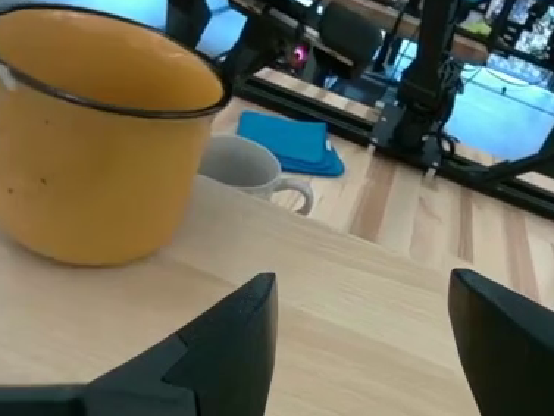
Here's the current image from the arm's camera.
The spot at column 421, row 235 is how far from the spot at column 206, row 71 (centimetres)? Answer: roughly 45.3 cm
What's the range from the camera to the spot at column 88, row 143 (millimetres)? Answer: roughly 212 mm
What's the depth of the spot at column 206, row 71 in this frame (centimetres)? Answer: roughly 27.0 cm
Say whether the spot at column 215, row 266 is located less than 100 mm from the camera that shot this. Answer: no
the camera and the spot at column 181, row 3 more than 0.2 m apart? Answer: yes
